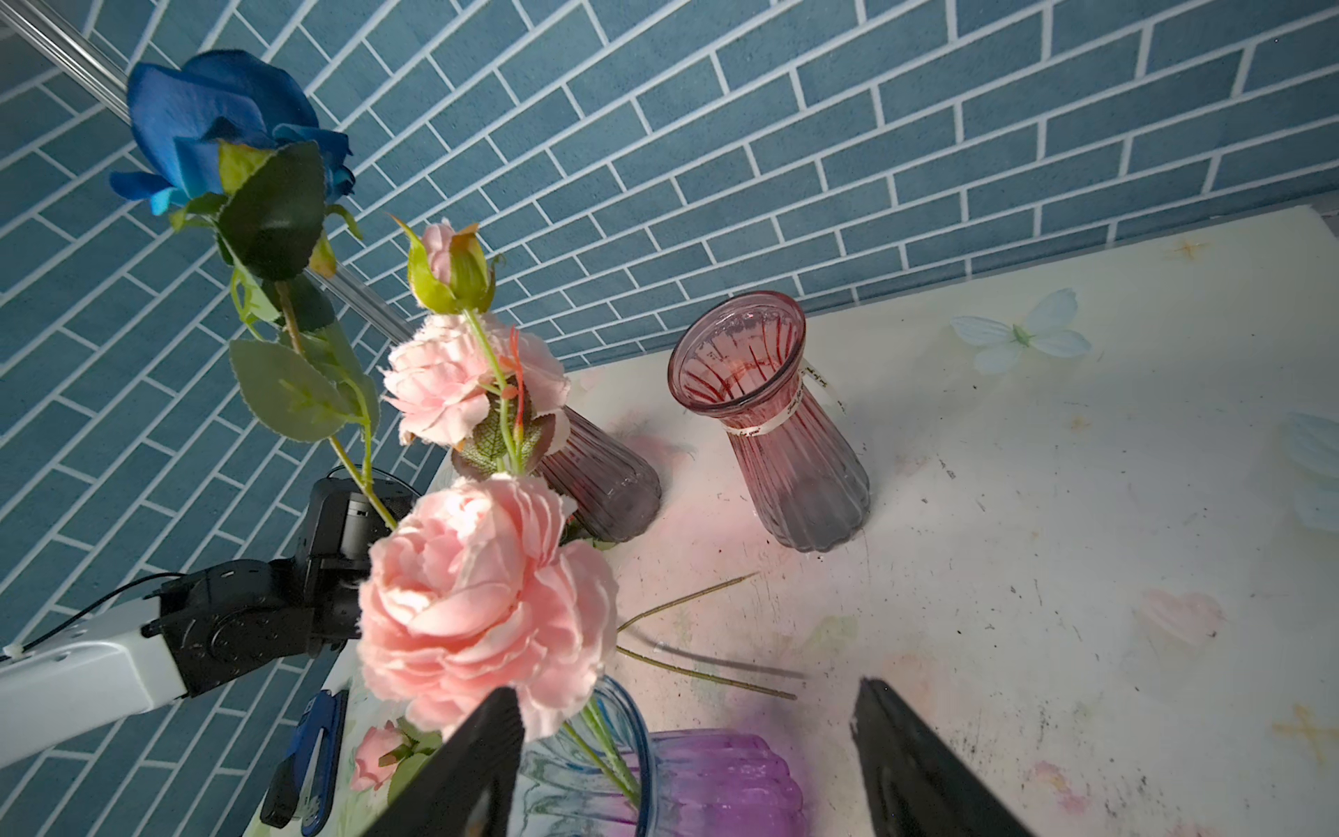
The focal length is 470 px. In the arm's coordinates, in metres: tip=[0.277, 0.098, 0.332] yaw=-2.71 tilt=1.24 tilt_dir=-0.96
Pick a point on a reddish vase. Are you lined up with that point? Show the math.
Reddish vase: at (782, 448)
Where the gripper would land if lowered vertically: (907, 829)
Gap right in the image ≈ -0.003 m
Gap up in the image ≈ 0.199 m
Image right, in the arm's axes = (cos(yaw), sin(yaw)) = (cos(-2.71), sin(-2.71)) = (-0.908, -0.418)
Image up, in the arm's axes = (-sin(yaw), cos(yaw)) = (0.418, -0.908)
Move = gap right × image right + gap up × image up = -0.003 × (-0.908, -0.418) + 0.199 × (0.418, -0.908) = (0.086, -0.179) m
Target = tip + move = (0.277, 0.098) + (0.086, -0.179) = (0.363, -0.081) m
Distance to move = √(0.086² + (-0.179)²) = 0.199 m
Lined up (within 0.02 m)? 0.199 ≥ 0.02, so no
